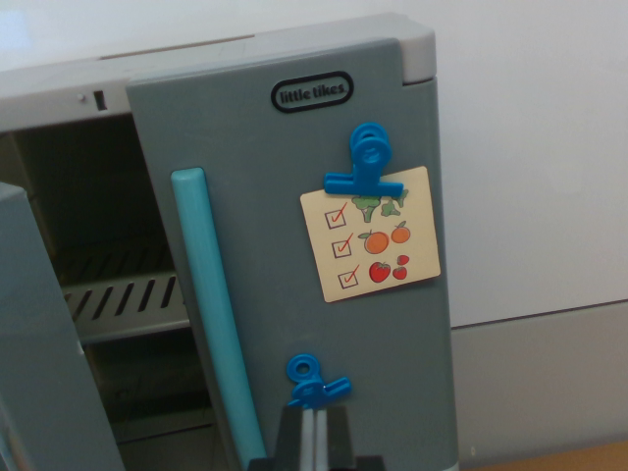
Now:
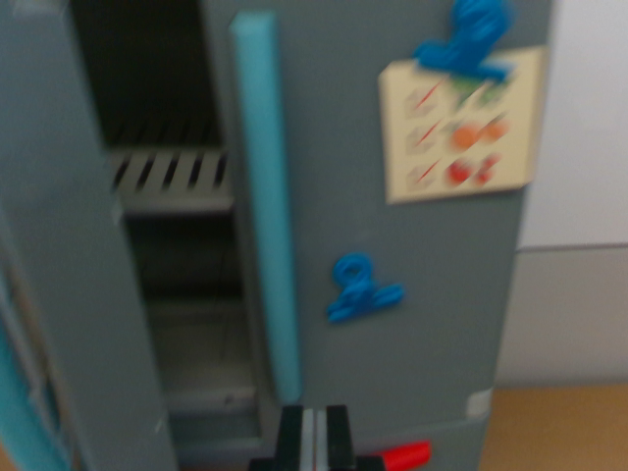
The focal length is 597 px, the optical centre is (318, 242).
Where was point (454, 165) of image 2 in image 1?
[374, 266]
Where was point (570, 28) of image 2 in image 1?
[483, 129]
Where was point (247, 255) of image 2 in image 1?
[207, 366]
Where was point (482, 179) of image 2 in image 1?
[400, 274]
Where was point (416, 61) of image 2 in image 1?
[323, 190]
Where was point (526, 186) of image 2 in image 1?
[440, 276]
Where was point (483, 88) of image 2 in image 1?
[383, 203]
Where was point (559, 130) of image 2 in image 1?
[493, 215]
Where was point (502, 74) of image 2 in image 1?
[397, 190]
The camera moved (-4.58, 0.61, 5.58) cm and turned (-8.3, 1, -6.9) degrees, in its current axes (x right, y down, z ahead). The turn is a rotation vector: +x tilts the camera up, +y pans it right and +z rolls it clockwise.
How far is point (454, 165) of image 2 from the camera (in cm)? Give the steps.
Same point in image 1: (374, 266)
Lens distortion: small
Corrected for the turn = (374, 266) rotated by (8.3, -1, 6.9) degrees = (366, 185)
Shift in x = 366 − 454 = -88 px
Pixels from centre = 366 − 318 = 48 px
Depth = (focal length × move right − pixels from centre × move ahead) ÷ shift = (597 × (-4.58) − 48 × 5.58) ÷ (-88) = (-2734.26 − 267.84) ÷ (-88) = -3002.1 ÷ (-88) = 34.1 cm
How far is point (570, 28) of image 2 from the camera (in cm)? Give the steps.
Same point in image 1: (483, 129)
Lens distortion: small
Corrected for the turn = (483, 129) rotated by (8.3, -1, 6.9) degrees = (496, 58)
Shift in x = 496 − 570 = -74 px
Pixels from centre = 496 − 318 = 178 px
Depth = (focal length × move right − pixels from centre × move ahead) ÷ shift = (597 × (-4.58) − 178 × 5.58) ÷ (-74) = (-2734.26 − 993.24) ÷ (-74) = -3727.5 ÷ (-74) = 50.4 cm
